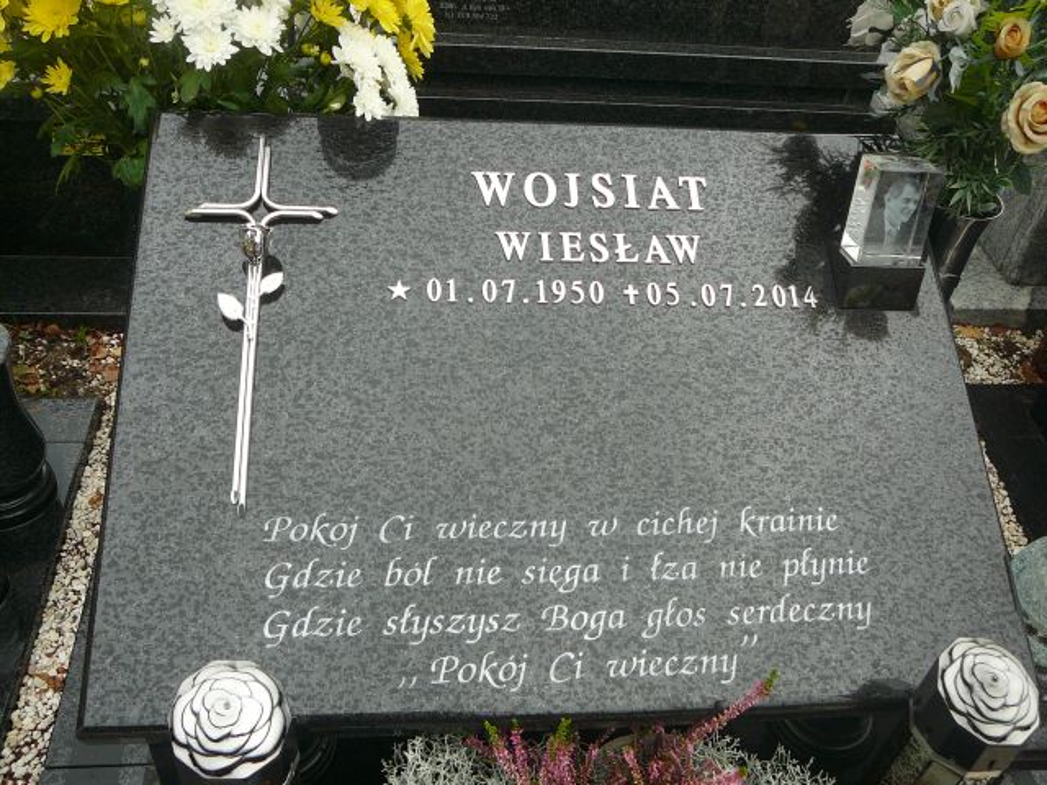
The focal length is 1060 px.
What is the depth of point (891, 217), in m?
1.061
